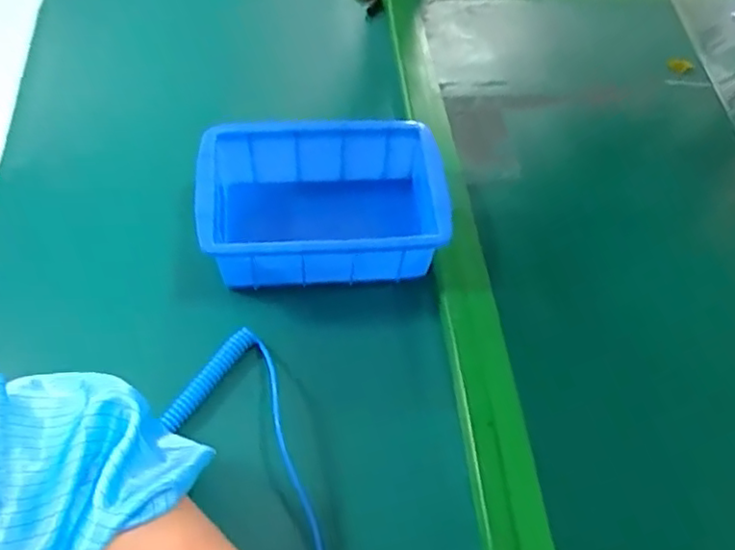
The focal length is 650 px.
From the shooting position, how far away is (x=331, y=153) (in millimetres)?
423

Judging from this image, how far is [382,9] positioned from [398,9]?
1.5 centimetres

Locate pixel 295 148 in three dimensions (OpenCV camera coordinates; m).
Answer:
(-0.046, -0.081, 0.415)

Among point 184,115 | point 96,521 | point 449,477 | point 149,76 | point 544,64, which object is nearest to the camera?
point 96,521

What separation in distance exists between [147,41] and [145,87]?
0.089 m

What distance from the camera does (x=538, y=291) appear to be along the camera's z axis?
461 millimetres

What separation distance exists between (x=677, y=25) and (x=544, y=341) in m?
0.289

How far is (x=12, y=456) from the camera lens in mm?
249

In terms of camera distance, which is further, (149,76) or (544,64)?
(149,76)

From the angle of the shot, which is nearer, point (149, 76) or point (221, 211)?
point (221, 211)

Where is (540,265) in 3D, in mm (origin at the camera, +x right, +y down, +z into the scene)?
(122, -6, 459)

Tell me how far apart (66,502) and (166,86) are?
0.544m

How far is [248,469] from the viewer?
0.362 m

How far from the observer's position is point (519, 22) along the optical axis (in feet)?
1.708

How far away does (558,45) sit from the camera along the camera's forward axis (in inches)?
20.91

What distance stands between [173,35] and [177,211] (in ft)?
1.154

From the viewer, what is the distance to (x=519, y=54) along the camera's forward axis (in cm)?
52.0

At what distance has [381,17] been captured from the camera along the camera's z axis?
55.6 centimetres

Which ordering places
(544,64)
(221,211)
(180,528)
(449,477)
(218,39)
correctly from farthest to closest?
(218,39), (544,64), (221,211), (449,477), (180,528)

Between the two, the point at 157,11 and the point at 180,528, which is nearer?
the point at 180,528

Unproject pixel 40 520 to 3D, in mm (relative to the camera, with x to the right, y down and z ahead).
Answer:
(-118, 89, 235)

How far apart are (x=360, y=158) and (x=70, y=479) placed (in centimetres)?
26.3

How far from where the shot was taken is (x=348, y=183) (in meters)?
0.447
